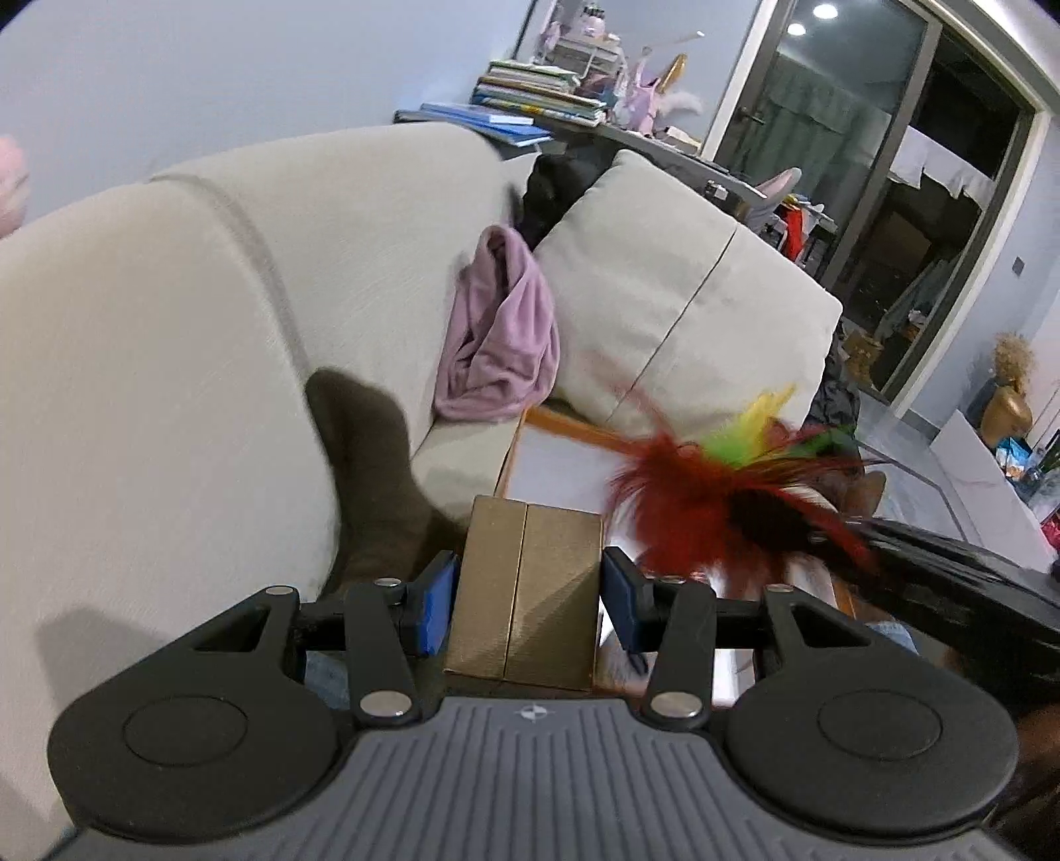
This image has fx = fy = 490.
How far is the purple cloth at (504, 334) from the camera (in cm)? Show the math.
Actual size ≈ 19.8 cm
Edges: (487, 421), (523, 240)
Size in the image = √((523 - 487)² + (421 - 240)²) = 185 px
Depth = focal length × actual size / size in the image = 490 × 19.8 / 185 = 52.4 cm
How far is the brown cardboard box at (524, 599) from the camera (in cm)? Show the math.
Actual size ≈ 3.6 cm
Edges: (457, 592), (597, 607)
Size in the image = √((597 - 457)² + (607 - 592)²) = 141 px
Depth = focal length × actual size / size in the image = 490 × 3.6 / 141 = 12.5 cm
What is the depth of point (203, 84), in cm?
30.5
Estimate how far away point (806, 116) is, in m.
1.99
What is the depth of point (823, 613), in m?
0.08
